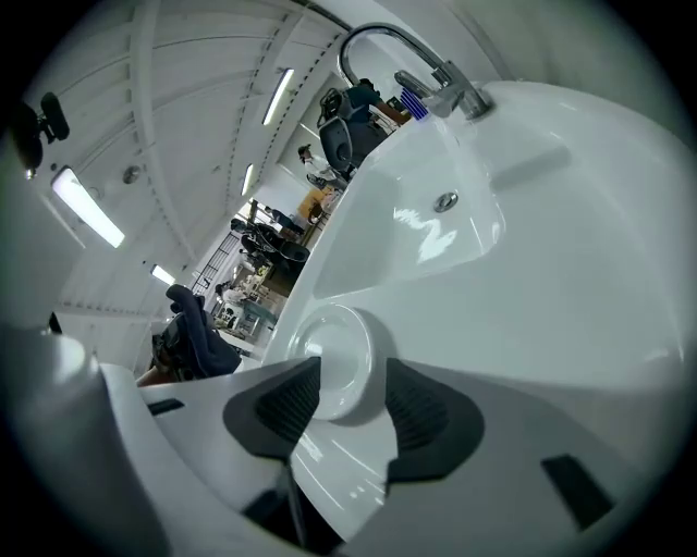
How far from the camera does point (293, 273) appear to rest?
2.759 meters

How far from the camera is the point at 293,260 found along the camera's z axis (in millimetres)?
2614

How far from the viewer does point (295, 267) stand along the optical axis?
106.96 inches

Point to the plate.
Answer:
(335,368)

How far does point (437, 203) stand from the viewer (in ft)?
1.211

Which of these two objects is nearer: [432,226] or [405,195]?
[432,226]

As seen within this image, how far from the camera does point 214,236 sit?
383.7 cm

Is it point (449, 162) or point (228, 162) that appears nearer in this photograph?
point (449, 162)

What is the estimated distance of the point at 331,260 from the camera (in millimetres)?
391

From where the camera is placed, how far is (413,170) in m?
0.522

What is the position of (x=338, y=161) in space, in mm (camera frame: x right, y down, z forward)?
(-118, -1069, 1287)

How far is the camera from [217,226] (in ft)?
12.884

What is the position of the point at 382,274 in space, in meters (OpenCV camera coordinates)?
(0.077, -0.013, 0.394)

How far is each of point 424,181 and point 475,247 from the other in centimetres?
33.0

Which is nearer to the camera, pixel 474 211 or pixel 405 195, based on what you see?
pixel 474 211

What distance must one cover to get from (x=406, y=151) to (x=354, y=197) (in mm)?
296

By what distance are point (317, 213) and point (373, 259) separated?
14.081 feet

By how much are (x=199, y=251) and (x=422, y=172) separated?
5417 millimetres
